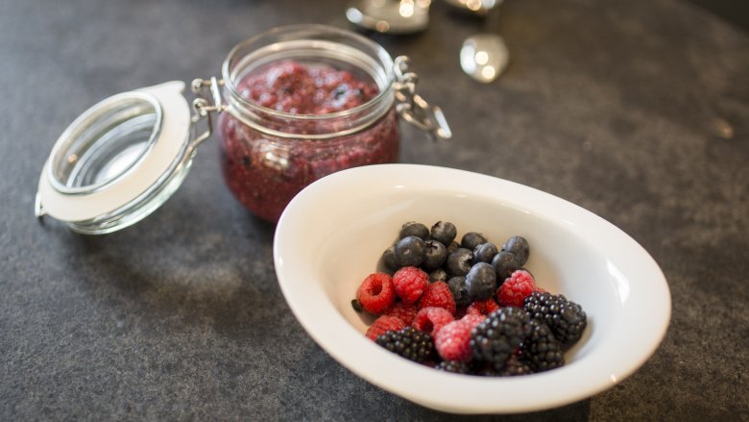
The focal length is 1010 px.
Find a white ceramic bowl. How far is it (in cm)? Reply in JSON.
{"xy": [495, 211], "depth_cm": 50.8}
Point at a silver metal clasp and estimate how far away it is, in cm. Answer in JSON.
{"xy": [417, 103], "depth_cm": 59.0}
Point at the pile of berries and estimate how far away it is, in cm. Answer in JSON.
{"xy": [467, 306], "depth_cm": 50.1}
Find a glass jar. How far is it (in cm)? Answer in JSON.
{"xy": [248, 129], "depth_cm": 55.1}
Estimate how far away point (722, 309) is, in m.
0.566
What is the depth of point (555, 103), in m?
0.725
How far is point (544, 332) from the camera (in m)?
0.458
